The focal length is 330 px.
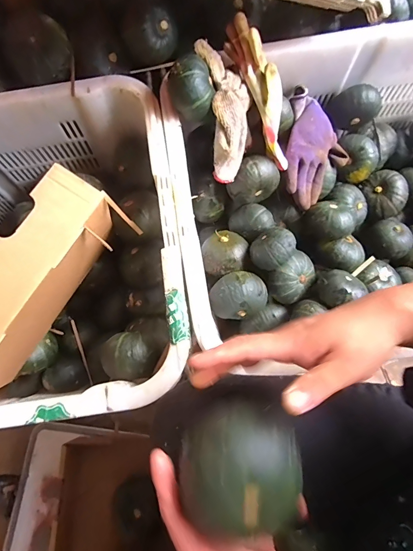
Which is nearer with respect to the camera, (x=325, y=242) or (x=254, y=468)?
(x=254, y=468)

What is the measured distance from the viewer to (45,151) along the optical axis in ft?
1.953

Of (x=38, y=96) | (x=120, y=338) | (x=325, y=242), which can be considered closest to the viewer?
(x=120, y=338)

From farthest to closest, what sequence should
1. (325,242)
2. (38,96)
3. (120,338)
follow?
(325,242)
(38,96)
(120,338)

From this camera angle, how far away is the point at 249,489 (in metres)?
0.215

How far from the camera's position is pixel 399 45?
0.515 m

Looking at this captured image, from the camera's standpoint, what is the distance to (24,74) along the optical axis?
47.5 centimetres

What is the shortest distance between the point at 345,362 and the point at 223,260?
31.7cm

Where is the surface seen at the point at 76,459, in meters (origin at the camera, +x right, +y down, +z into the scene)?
(-0.212, 0.298, 0.545)

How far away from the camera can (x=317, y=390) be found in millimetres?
227

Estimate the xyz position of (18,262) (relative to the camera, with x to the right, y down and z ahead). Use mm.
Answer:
(-211, -14, 369)

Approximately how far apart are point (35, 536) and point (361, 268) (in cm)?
71.3

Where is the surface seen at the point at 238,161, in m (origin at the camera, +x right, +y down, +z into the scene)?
(0.047, -0.171, 0.501)

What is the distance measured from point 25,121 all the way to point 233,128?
330 mm

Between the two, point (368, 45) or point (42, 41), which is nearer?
point (42, 41)

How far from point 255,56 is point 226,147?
0.122 m

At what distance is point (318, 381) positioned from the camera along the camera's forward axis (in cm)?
23.1

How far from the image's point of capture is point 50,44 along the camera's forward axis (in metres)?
0.465

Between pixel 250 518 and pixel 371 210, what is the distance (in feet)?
1.894

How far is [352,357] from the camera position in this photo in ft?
0.781

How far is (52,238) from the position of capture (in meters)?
0.381

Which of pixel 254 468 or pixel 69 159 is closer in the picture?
pixel 254 468

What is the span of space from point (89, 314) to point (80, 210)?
0.956 ft
